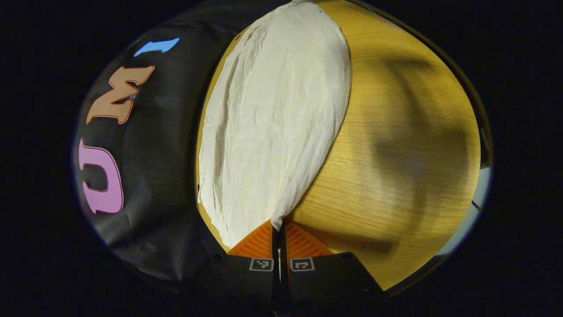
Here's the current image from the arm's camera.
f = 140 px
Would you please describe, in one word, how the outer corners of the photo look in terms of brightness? Dark
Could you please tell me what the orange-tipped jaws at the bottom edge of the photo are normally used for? They are normally used for gripping and picking up objects.
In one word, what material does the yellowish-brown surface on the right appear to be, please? Wood
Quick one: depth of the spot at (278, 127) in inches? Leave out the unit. 5.5
